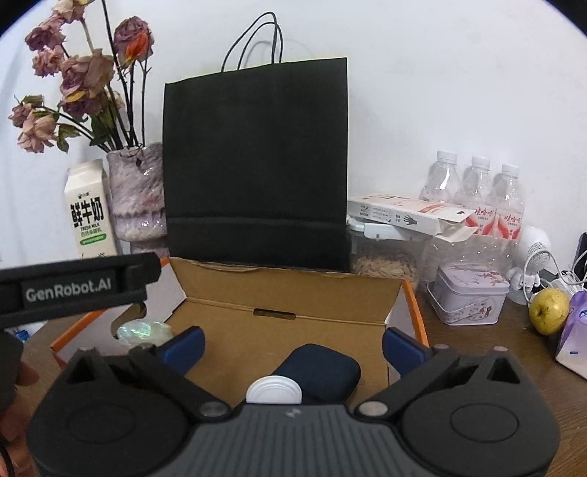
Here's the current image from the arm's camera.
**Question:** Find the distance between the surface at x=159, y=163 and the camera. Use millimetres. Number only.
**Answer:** 352

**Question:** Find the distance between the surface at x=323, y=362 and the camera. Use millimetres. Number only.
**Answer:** 250

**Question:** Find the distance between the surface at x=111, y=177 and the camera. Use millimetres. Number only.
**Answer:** 341

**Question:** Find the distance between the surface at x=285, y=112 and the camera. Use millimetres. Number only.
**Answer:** 282

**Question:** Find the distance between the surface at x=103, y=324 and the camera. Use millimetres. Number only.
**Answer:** 247

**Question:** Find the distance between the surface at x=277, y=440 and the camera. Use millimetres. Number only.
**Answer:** 46

